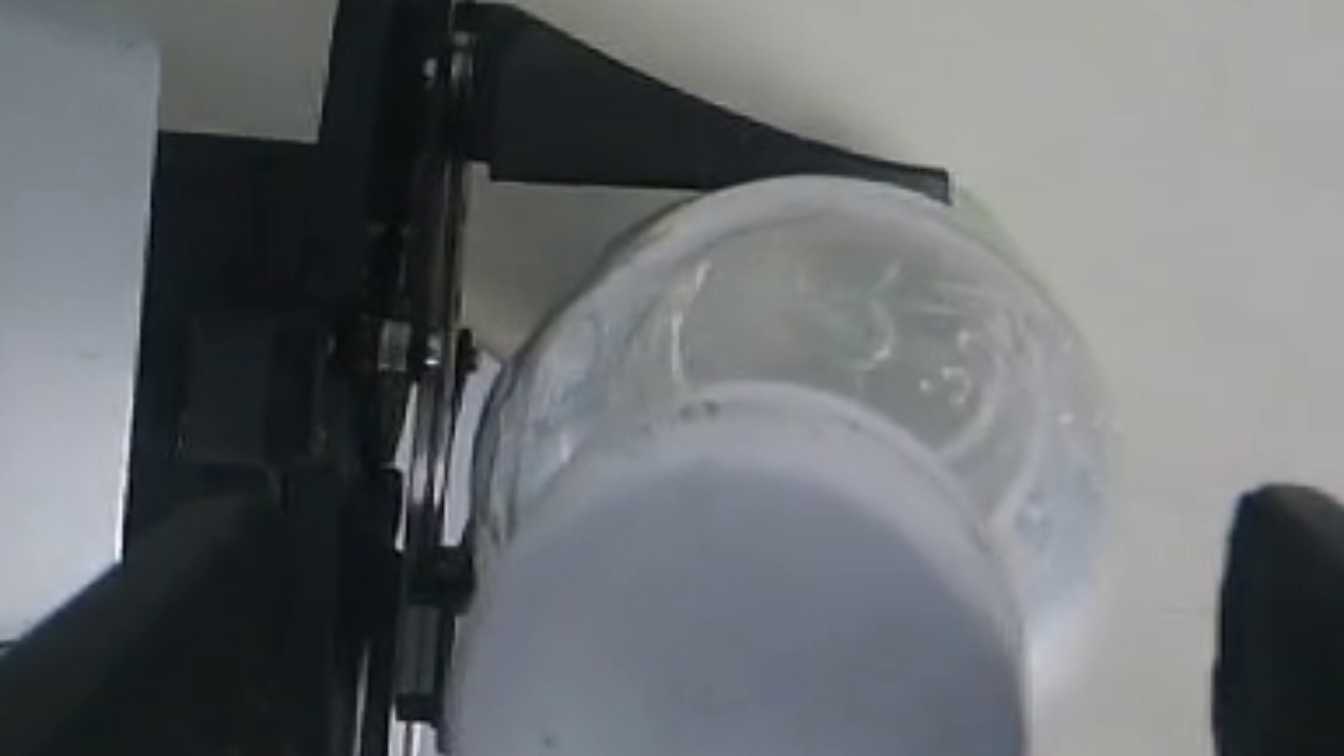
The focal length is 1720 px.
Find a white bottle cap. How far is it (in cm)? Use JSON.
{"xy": [736, 722], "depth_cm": 11.3}
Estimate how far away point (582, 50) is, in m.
0.247
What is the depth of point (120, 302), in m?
0.181
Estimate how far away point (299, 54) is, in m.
0.372
